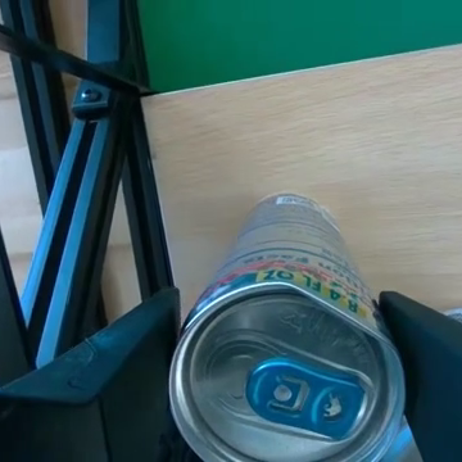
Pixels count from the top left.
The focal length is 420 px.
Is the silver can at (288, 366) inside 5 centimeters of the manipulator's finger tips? Yes
